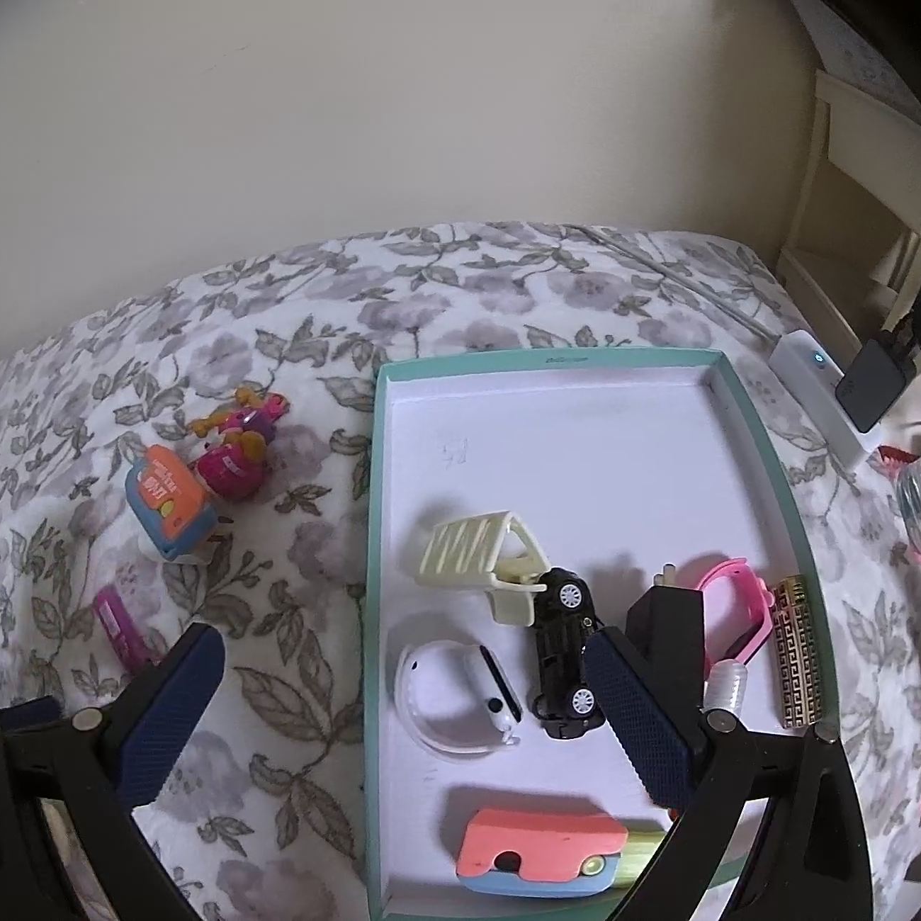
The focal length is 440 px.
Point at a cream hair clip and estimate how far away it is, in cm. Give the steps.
Position in the image: (478, 560)
Edge pixels: (476, 589), (514, 515)
Span in pixels = sqrt((514 - 476)^2 + (589 - 515)^2) = 83 px
Real span: about 3.3 cm
Depth = focal length * real span / span in pixels = 440 * 3.3 / 83 = 17.5 cm
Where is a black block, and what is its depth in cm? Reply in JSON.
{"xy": [669, 624], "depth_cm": 14.5}
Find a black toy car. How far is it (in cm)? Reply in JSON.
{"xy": [563, 659], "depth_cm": 15.8}
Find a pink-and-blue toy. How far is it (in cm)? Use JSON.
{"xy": [542, 851], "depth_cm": 12.5}
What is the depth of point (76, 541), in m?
0.271
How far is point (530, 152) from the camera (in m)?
0.321
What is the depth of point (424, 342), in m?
0.296
